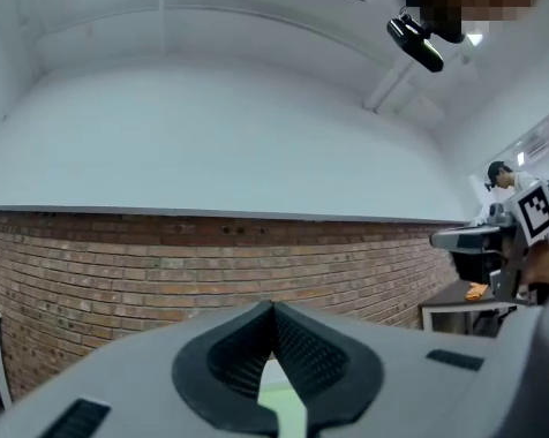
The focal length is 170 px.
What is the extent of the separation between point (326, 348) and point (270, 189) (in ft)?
2.910

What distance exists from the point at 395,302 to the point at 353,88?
240.1cm

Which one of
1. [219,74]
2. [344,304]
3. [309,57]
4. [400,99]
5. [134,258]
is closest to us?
[134,258]

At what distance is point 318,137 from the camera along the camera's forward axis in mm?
1230

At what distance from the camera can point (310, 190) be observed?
3.294ft

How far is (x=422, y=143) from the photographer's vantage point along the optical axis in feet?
6.761

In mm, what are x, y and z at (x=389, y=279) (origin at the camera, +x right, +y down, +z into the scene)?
(835, 442, 1113)

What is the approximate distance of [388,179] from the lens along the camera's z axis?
4.364ft

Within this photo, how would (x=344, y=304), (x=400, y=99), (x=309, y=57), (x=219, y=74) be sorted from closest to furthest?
1. (x=344, y=304)
2. (x=219, y=74)
3. (x=309, y=57)
4. (x=400, y=99)

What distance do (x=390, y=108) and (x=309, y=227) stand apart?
2.486 m

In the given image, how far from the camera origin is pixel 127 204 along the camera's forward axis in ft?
2.182

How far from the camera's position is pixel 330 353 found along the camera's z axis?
0.189ft

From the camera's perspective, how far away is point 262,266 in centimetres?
89.3

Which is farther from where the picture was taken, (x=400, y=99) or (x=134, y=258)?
(x=400, y=99)

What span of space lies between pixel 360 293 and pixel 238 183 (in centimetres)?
99.0

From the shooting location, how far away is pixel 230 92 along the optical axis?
114.4 centimetres

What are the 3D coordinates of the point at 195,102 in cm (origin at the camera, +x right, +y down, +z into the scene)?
(-54.4, -81.4, 101.1)

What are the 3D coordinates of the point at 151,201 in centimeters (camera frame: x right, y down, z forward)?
(-57.0, -8.2, 70.9)

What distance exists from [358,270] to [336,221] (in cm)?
35.1

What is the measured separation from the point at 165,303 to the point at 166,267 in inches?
6.72

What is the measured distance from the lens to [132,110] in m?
0.845

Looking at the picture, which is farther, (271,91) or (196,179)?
(271,91)

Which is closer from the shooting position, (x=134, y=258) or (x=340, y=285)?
(x=134, y=258)
